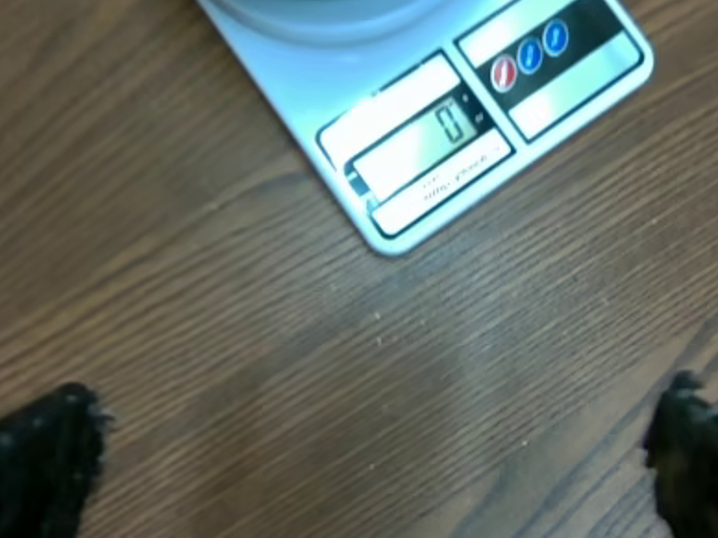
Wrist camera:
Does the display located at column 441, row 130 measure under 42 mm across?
Yes.

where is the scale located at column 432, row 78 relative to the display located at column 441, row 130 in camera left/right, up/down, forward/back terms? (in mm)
4 left / 22 up / 2 forward

